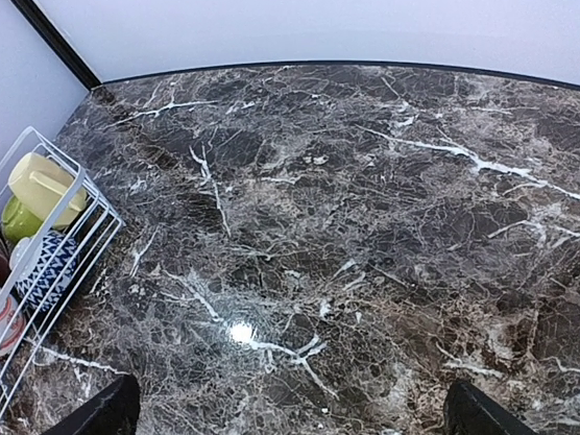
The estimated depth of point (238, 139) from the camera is 17.6 in.
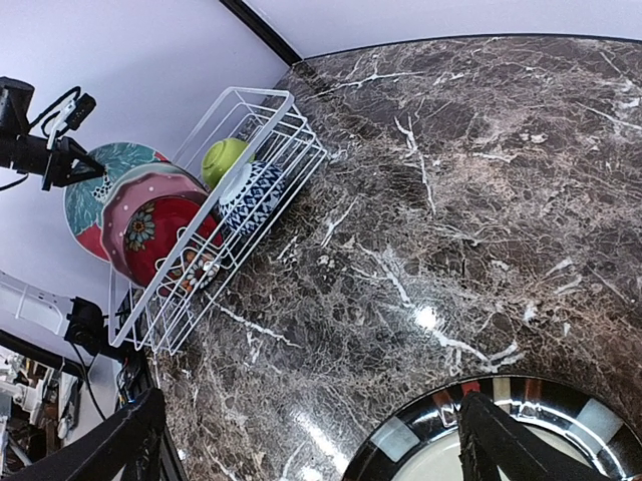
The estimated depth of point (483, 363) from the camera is 8.5 in.
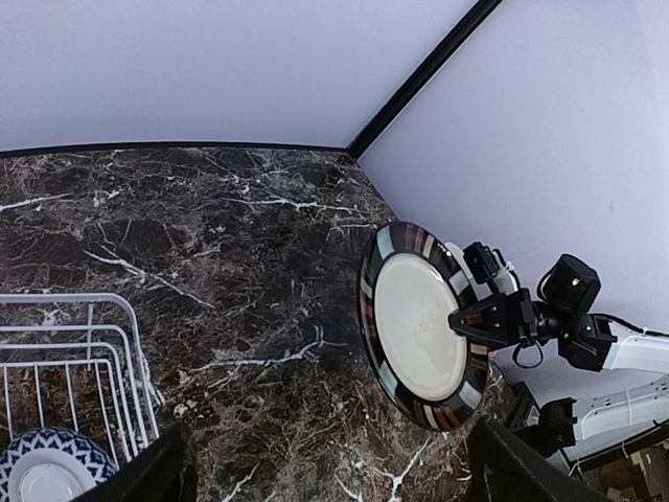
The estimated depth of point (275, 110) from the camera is 25.2 in.
